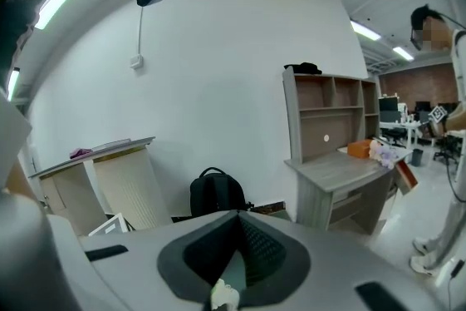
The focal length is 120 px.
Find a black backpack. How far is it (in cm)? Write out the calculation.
Position in the image: (215, 191)
Edges: (191, 193), (240, 186)
Span in the image = sqrt((240 - 191)^2 + (193 - 186)^2) = 49 px
Physical span: about 27.0 cm
Distance from the camera = focal length * physical span / span in the image = 120 * 27.0 / 49 = 66.1 cm
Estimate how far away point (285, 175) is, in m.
0.89
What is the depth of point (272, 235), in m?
0.07
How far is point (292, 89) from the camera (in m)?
0.66
